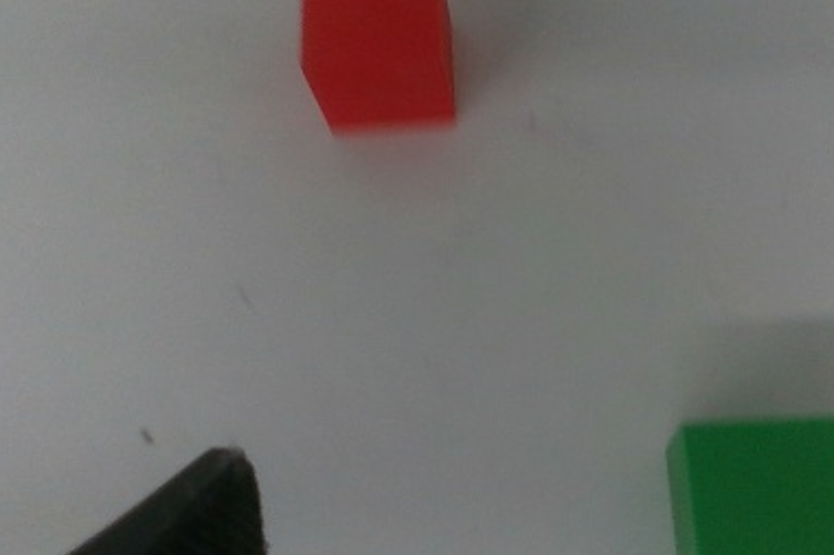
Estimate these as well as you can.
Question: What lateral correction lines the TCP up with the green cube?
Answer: Right 6.6 centimetres

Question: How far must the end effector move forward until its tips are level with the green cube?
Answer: 14.1 centimetres

